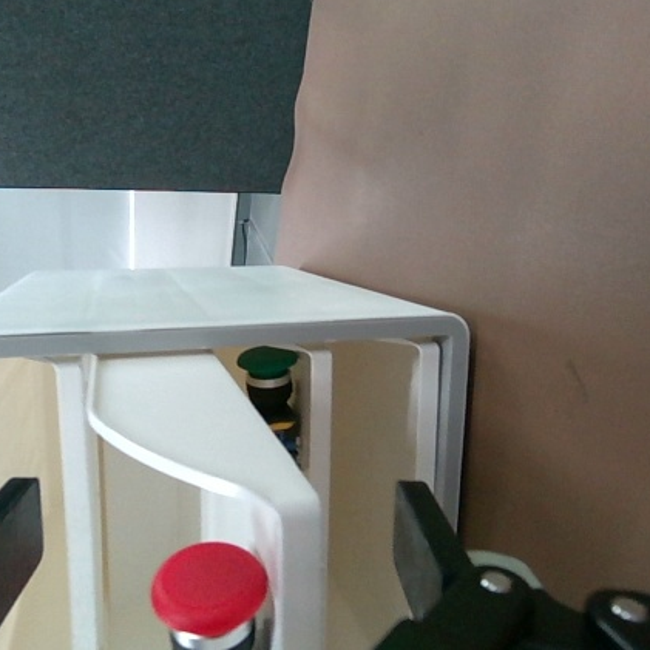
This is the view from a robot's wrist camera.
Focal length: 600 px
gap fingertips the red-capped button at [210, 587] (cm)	4
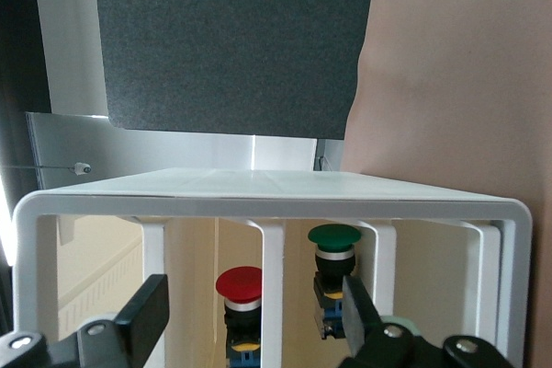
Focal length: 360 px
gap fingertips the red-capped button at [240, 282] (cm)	9
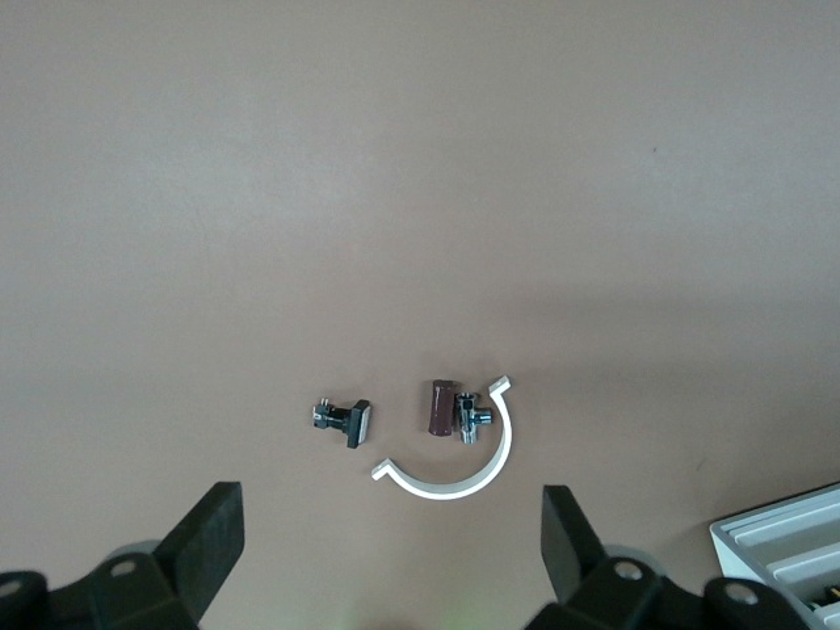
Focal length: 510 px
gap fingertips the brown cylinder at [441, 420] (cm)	43
